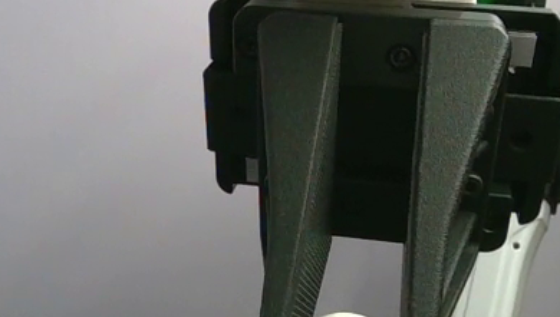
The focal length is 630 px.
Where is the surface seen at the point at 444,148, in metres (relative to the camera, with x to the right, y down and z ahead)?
(0.036, -0.002, 0.135)

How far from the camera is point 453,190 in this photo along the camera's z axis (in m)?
0.132

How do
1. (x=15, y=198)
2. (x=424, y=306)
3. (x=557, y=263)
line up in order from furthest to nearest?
(x=15, y=198) → (x=557, y=263) → (x=424, y=306)

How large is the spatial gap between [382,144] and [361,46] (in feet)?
0.088

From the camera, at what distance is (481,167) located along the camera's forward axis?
155mm

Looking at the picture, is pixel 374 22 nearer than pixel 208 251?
Yes

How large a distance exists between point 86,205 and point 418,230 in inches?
29.03

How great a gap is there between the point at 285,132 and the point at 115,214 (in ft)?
2.312

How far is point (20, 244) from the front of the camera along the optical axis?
32.76 inches

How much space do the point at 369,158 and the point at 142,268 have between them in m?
0.693

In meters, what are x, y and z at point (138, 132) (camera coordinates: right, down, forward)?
(-0.174, -0.033, 0.791)

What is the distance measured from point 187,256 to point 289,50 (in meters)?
0.685

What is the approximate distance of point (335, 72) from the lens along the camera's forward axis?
0.476 ft

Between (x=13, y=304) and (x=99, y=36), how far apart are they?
0.370 m

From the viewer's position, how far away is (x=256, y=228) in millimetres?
792

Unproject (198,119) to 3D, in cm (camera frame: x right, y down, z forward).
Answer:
(-9.9, -4.9, 78.0)

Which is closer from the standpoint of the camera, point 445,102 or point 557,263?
point 445,102

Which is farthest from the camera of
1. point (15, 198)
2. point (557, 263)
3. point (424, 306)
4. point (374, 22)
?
point (15, 198)

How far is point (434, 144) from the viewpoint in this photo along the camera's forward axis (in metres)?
0.135

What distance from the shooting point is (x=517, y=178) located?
171mm

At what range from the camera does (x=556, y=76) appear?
0.167 m

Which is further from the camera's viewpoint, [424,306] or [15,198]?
[15,198]

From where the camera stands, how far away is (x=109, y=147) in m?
0.798
